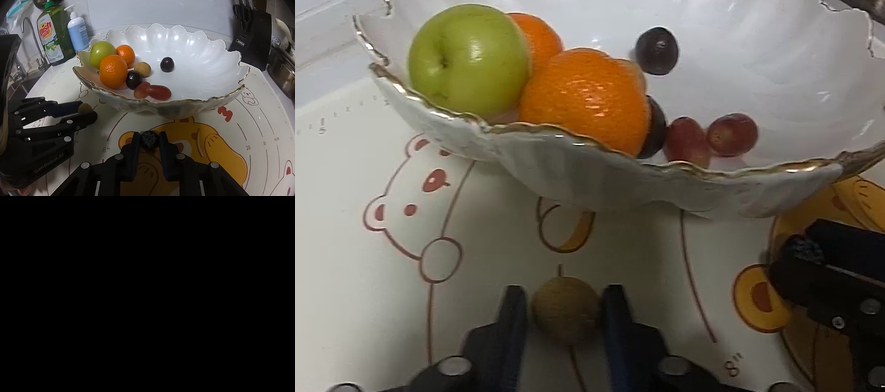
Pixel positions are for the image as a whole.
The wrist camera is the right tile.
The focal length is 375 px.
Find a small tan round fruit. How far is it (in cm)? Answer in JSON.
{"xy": [566, 310], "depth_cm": 11.1}
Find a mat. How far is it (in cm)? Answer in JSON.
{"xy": [312, 275], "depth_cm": 13.6}
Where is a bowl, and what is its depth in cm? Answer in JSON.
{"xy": [690, 190], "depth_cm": 9.3}
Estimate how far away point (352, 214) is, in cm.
15.7
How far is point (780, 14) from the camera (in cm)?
20.9
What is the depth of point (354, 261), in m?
0.141
